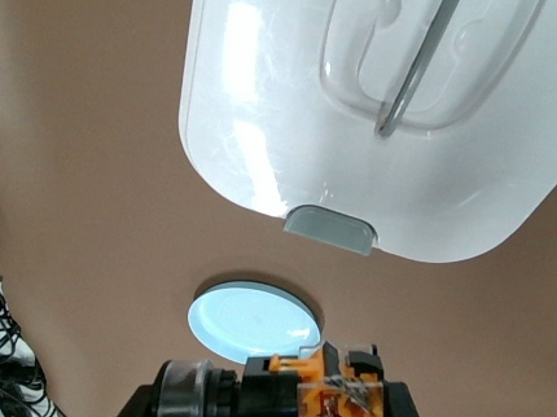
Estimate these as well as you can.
The depth of the box lid located at <277, 101> is 29.4 centimetres.
Between the spot at pixel <91, 389> and the spot at pixel <213, 281>, the one closer to the camera is the spot at pixel <213, 281>.
The vector from the box lid located at <277, 101> to the spot at pixel <213, 281> has a length of 41.3 centimetres.
The distance from the camera to the spot at pixel <20, 270> comes out to 72.6 centimetres.
From the lens, the spot at pixel <482, 38> is about 25.2 centimetres away.
The estimated depth of the spot at pixel <104, 403> from the camera is 97.7 centimetres.
